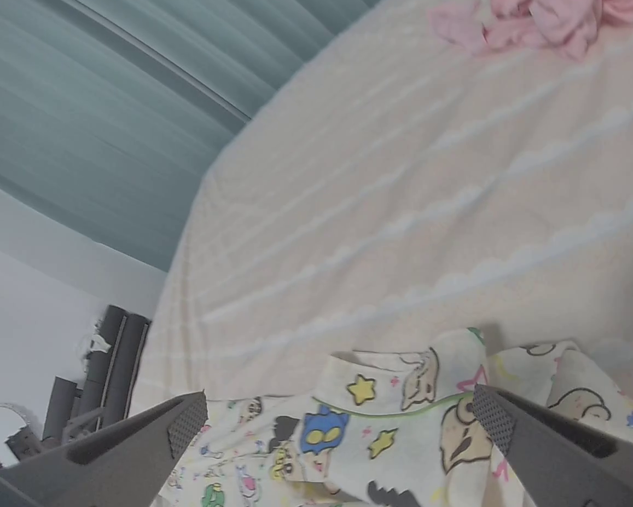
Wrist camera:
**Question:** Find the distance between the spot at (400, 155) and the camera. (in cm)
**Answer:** 31 centimeters

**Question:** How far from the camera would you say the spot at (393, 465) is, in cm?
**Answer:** 13 centimeters

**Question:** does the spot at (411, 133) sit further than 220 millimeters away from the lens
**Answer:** yes

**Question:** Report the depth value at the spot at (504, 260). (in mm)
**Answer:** 174 millimeters

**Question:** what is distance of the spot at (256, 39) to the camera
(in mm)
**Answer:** 1052 millimeters

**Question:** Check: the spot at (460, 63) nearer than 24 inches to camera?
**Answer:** yes

